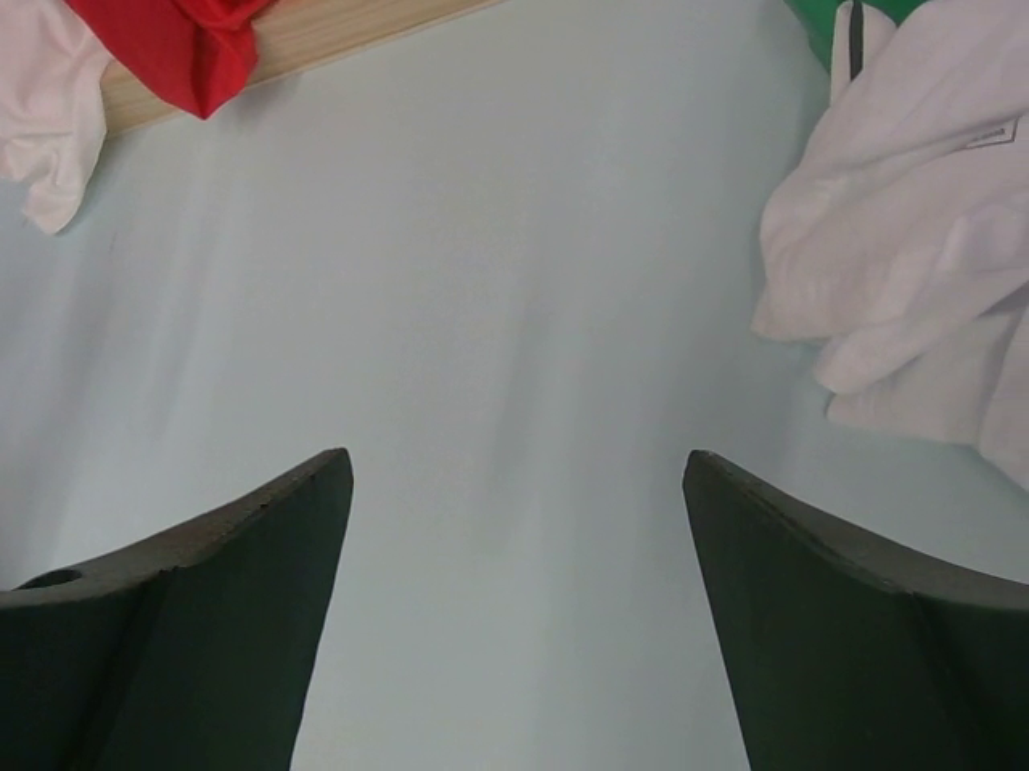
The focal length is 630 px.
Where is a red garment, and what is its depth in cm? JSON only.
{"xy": [190, 48], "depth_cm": 40.4}
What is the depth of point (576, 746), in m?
0.309
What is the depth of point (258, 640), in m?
0.098
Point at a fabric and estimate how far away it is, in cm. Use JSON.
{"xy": [894, 233], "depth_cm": 21.2}
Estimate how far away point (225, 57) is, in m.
0.415
